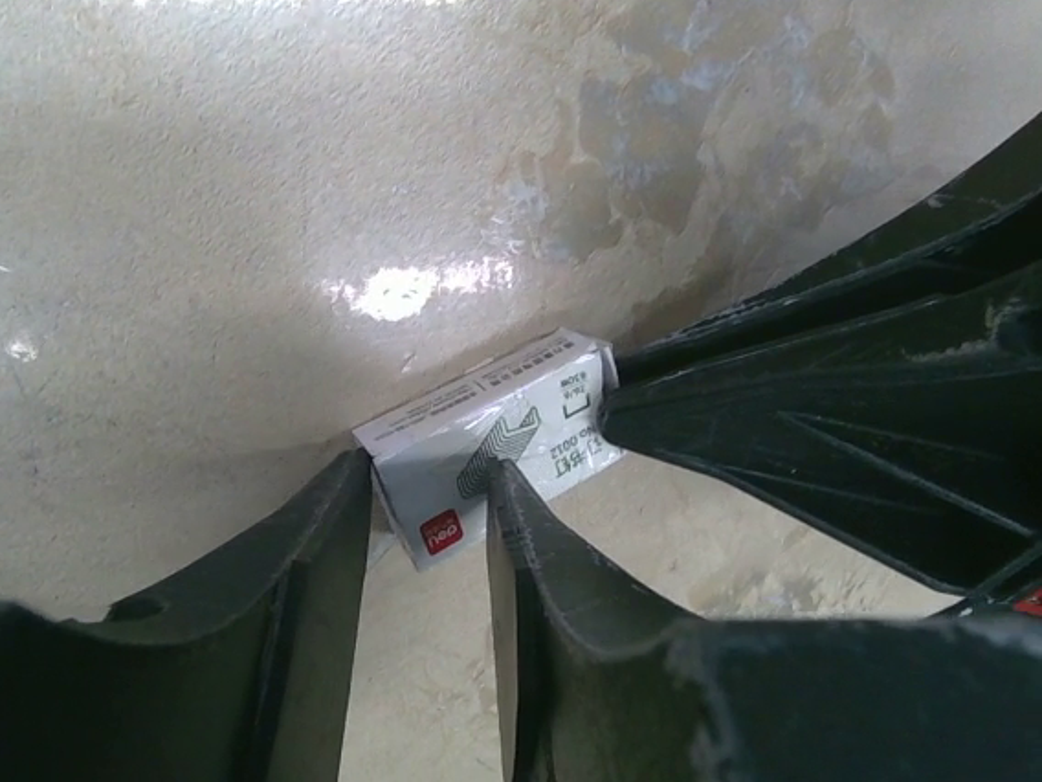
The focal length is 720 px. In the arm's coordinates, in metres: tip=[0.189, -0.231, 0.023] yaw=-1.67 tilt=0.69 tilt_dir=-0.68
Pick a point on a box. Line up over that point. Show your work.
Box: pixel (525, 406)
Going straight down, the gripper lands at: (427, 470)
Error right in the picture ≈ 0.020 m
Error up in the picture ≈ 0.013 m
Picture right, in the arm's axes = (cos(yaw), sin(yaw)) = (cos(-1.67), sin(-1.67)) = (-0.099, -0.995)
Picture up, in the arm's axes = (-sin(yaw), cos(yaw)) = (0.995, -0.099)
Move = error right × picture right + error up × picture up = 0.020 × (-0.099, -0.995) + 0.013 × (0.995, -0.099) = (0.011, -0.021) m
Goal = tip + move = (0.189, -0.231) + (0.011, -0.021) = (0.200, -0.252) m
Distance to move = √(0.011² + (-0.021)²) = 0.024 m
Lined up to begin with (within 0.02 m)? 0.024 ≥ 0.02, so no
